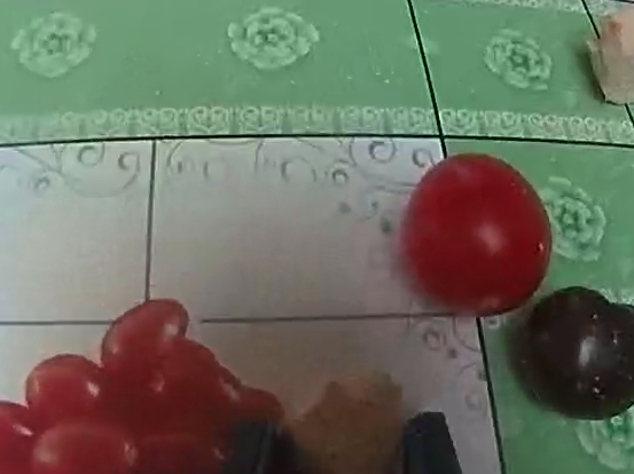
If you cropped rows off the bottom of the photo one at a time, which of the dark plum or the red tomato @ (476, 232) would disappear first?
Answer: the dark plum
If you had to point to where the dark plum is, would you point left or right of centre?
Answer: right
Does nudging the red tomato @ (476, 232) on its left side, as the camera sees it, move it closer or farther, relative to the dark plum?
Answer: closer
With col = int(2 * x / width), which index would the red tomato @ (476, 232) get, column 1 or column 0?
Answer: column 1
